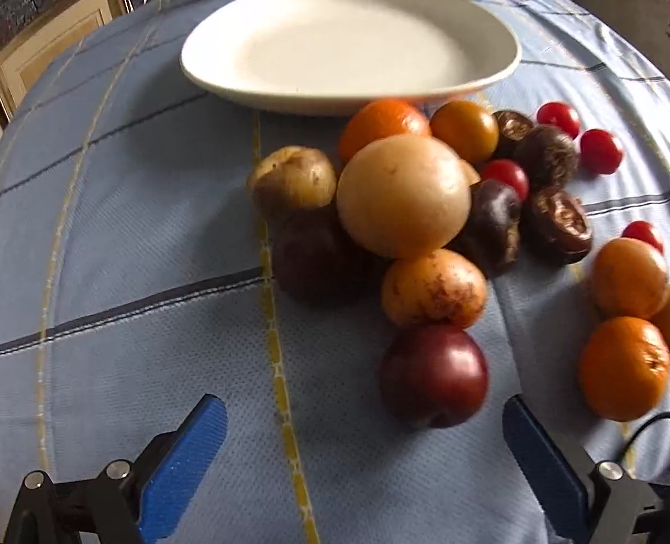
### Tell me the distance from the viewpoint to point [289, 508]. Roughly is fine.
Looking through the camera, point [289, 508] is about 0.12 meters away.

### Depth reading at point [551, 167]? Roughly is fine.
Point [551, 167] has a depth from the camera of 0.15 meters.

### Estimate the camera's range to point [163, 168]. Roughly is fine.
Measured from the camera, point [163, 168] is 0.20 meters away.

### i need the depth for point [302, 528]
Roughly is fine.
The camera sees point [302, 528] at a depth of 0.11 meters.

